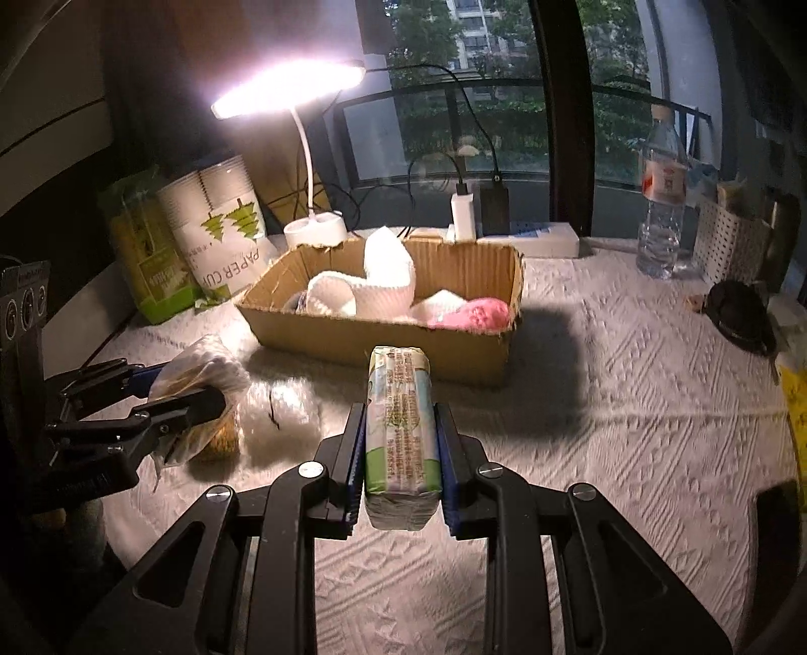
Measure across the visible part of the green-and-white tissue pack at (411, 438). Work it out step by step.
Real size ≈ 2.3 cm
Edge pixels: (365, 438), (437, 438)
Size in pixels = 437 - 365 = 72 px
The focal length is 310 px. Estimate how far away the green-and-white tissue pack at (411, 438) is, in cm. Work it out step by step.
Depth = focal length × real size / size in pixels = 310 × 2.3 / 72 = 9.9 cm
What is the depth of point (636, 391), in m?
0.20
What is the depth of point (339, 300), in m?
0.25
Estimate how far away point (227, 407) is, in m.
0.15
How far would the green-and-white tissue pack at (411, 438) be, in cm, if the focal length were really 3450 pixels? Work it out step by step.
Depth = focal length × real size / size in pixels = 3450 × 2.3 / 72 = 110.2 cm
